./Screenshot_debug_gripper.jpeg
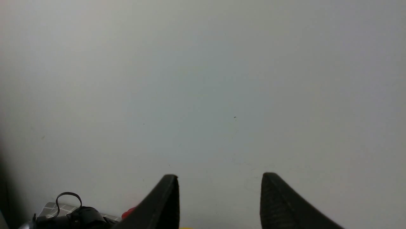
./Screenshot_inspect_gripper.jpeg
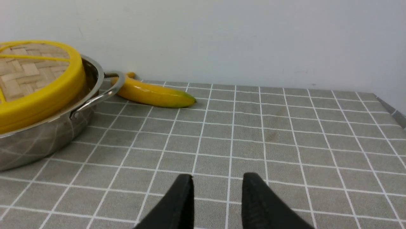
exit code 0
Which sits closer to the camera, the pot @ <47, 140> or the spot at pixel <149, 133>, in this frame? I'd say the pot @ <47, 140>.
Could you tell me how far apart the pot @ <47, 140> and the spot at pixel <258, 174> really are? Just about 26.3 cm.
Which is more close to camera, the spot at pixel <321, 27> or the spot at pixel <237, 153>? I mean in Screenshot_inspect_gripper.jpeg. The spot at pixel <237, 153> is nearer.
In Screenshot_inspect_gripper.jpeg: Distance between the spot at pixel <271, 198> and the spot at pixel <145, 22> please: Approximately 49.6 cm.
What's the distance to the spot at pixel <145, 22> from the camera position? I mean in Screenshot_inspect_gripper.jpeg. Depth: 52.5 cm.
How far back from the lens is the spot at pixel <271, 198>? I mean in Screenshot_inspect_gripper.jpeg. 9.3 cm, roughly.
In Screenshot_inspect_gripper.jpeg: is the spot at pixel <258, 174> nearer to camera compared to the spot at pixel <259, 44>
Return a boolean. True
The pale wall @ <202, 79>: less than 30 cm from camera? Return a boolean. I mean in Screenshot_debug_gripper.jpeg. False
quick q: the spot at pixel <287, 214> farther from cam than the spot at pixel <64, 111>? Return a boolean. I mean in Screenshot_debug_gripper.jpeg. False
